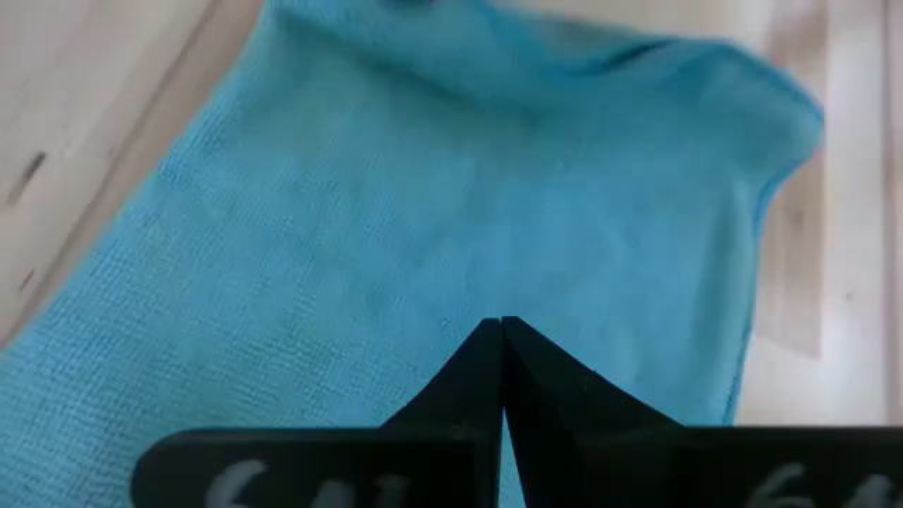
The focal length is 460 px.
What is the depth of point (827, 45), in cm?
23.6
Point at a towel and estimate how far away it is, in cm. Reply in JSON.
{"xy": [453, 162], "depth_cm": 15.2}
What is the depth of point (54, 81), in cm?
12.8
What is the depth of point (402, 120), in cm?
15.0
